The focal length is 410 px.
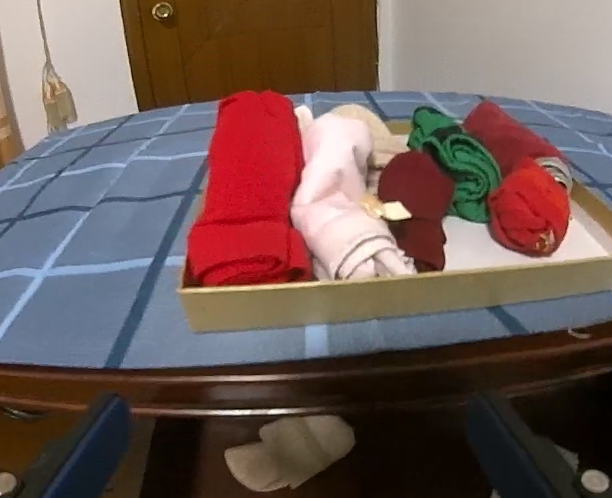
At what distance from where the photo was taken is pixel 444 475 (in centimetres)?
28.1

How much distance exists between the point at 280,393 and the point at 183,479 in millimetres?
164

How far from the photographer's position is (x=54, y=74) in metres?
1.168

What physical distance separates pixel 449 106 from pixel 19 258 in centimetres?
63.0

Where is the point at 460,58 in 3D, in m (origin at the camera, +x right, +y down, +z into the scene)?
(0.496, -0.623, 1.152)

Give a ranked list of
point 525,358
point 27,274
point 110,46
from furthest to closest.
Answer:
point 110,46 → point 27,274 → point 525,358

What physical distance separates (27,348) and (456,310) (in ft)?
0.873

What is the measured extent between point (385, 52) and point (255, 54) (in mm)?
549

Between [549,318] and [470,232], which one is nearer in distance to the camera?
[549,318]

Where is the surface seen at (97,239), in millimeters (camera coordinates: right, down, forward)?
(-178, -11, 318)

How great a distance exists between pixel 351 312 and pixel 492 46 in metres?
1.114

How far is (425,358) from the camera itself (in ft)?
0.655

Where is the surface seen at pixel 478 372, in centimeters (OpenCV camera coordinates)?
(9.5, 6.6, 20.3)

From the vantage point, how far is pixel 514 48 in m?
0.903

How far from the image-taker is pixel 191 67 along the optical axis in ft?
4.505

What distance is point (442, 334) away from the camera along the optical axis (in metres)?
0.207

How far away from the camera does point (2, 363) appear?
0.659ft

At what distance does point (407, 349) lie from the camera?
20.0 centimetres

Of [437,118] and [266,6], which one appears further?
[266,6]

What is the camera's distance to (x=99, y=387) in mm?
202

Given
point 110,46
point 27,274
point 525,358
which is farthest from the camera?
point 110,46

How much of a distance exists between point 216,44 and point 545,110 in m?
1.142

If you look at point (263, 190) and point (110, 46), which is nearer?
point (263, 190)
